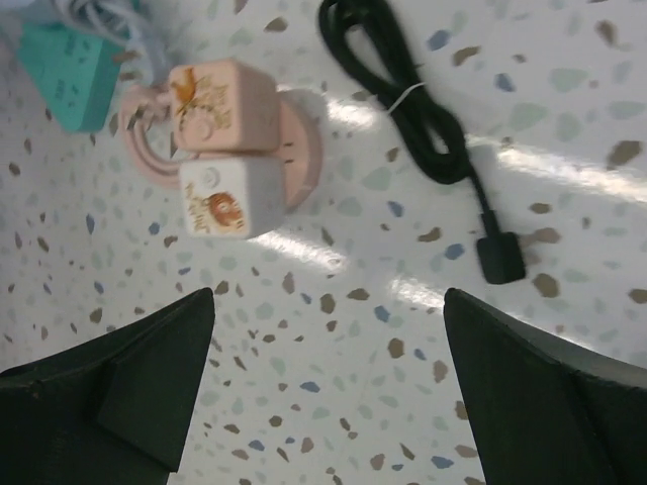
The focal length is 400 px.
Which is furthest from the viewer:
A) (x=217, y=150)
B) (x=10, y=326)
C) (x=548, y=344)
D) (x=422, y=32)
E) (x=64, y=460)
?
(x=10, y=326)

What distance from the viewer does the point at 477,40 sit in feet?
0.912

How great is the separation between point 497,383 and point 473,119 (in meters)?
0.236

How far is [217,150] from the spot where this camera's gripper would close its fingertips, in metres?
0.162

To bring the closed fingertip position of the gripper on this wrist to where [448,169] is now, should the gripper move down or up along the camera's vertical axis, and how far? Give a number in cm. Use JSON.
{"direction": "up", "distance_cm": 7.3}

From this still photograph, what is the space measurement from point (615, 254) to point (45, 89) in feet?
1.643

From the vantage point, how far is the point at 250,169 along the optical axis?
267 mm

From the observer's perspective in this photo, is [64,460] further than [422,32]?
No

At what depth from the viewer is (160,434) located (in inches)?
4.05

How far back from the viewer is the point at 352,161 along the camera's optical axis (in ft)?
1.066

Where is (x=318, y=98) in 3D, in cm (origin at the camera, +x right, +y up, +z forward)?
(-1.0, 12.3, 32.4)

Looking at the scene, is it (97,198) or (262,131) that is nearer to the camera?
(262,131)

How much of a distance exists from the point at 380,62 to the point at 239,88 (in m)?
0.110

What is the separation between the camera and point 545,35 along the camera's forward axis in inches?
10.41

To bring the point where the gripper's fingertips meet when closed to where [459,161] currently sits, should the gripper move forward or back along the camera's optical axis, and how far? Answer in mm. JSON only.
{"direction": "forward", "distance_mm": 121}

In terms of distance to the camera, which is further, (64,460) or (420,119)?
(420,119)

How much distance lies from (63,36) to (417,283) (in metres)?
0.380

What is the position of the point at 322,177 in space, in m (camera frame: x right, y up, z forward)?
(-0.007, 0.060, 0.336)

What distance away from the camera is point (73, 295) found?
0.467m

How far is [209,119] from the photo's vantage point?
26.1 centimetres

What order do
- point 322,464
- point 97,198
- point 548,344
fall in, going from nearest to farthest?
point 548,344 < point 322,464 < point 97,198

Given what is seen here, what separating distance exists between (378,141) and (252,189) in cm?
11.2

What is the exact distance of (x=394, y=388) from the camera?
354mm

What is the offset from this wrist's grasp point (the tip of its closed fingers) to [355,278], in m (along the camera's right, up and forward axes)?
(0.022, -0.008, 0.196)

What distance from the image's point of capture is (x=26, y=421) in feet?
0.193

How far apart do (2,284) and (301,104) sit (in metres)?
0.469

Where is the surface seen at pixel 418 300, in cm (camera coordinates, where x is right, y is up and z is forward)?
(7.2, -4.3, 33.1)
